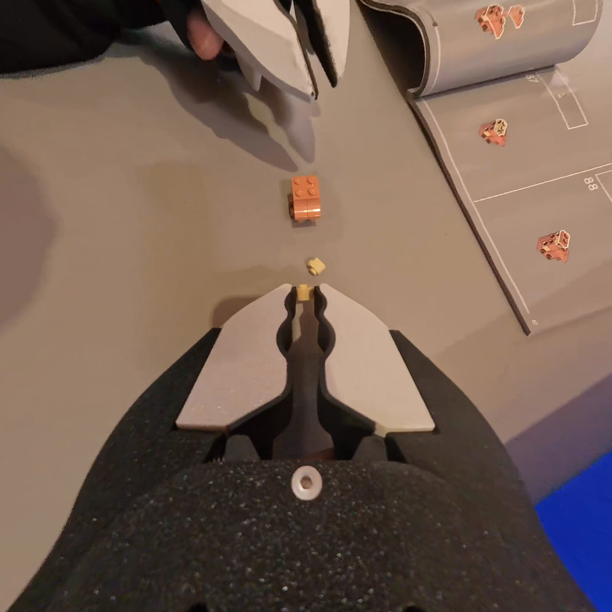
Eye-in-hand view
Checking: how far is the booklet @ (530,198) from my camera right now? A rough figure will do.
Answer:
18 cm.
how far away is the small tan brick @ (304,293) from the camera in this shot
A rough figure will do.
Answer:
16 cm.
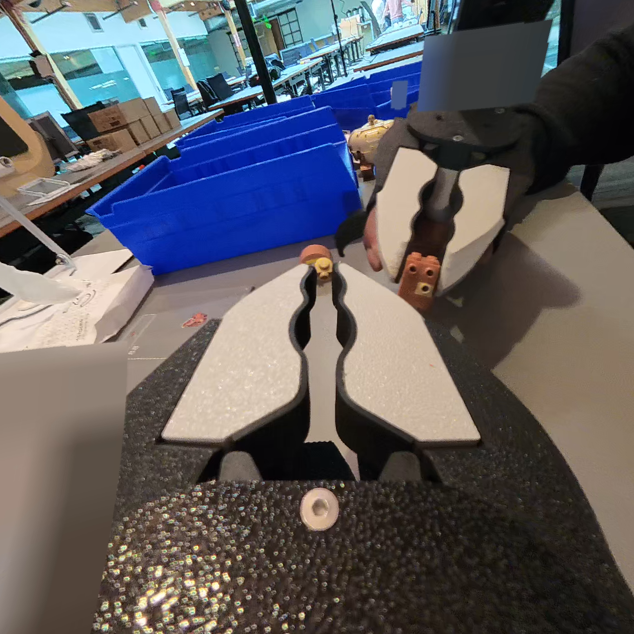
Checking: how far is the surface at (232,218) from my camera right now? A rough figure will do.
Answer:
35 cm.
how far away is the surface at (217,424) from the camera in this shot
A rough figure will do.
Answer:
7 cm.
